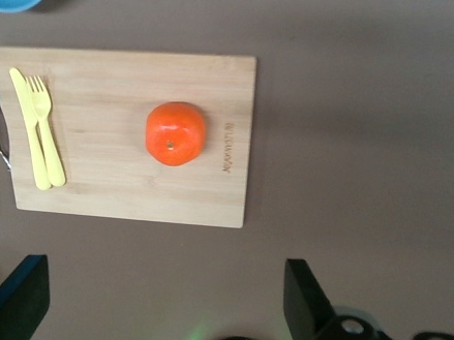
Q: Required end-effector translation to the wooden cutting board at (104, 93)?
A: left 10.1cm; up 7.7cm; forward 35.2cm
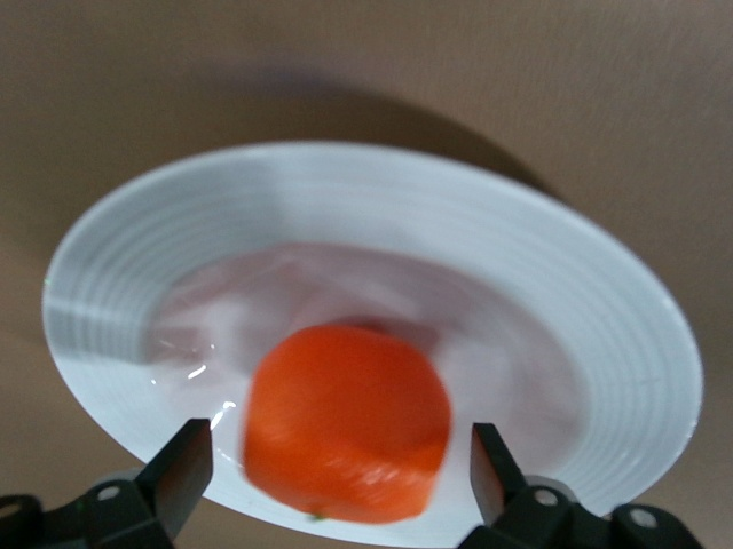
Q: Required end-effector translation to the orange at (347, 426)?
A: right 0.4cm; up 2.3cm; back 3.6cm
